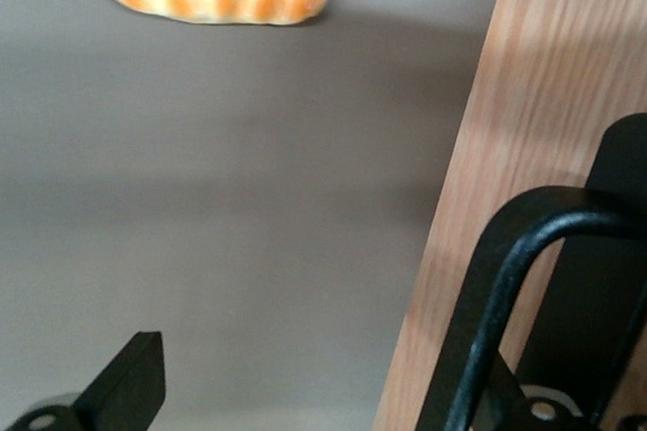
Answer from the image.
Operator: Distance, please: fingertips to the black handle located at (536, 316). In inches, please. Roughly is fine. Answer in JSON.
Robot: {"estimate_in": 3}
